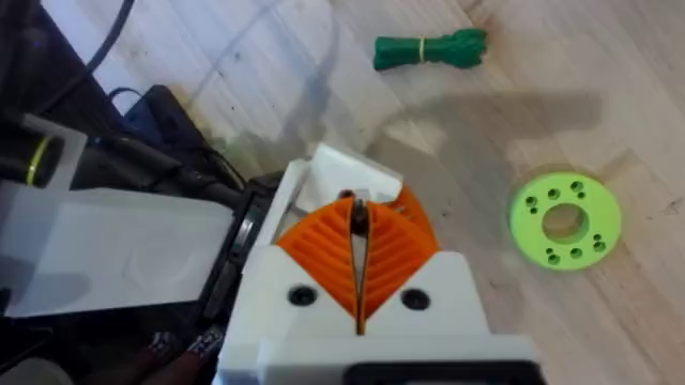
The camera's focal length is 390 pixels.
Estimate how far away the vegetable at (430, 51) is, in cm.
32.8
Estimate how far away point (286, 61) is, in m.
0.395
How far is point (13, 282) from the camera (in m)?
0.152
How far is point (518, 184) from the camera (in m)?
0.362
